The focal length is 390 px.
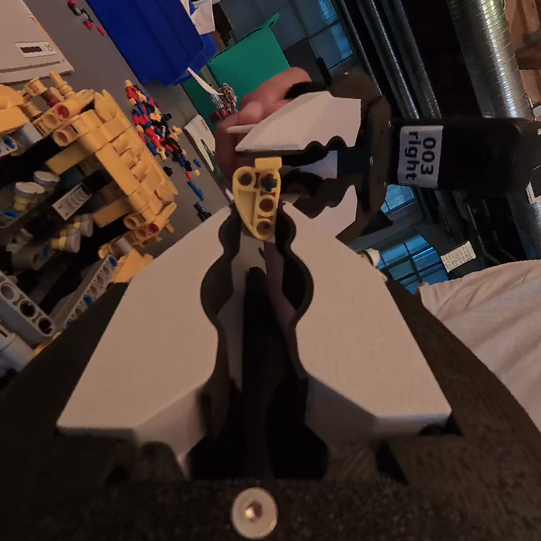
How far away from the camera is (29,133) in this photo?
0.161m

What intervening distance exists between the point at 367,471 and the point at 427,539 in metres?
0.011

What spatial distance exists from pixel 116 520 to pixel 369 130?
0.719 feet

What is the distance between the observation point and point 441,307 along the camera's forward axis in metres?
0.440

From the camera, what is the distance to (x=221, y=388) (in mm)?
74

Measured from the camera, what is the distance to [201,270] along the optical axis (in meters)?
0.098

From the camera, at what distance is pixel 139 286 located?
0.093 meters

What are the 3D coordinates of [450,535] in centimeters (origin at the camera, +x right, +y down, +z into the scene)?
(2.2, 3.2, 5.1)

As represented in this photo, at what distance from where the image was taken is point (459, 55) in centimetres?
405.0

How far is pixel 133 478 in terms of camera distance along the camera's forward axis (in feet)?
0.210

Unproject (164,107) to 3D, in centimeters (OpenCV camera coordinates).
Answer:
(-15.9, -24.6, 56.0)

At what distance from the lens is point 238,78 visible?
138.6 centimetres

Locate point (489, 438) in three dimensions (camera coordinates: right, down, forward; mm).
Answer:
(35, 26, 65)

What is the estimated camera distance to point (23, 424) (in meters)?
0.065
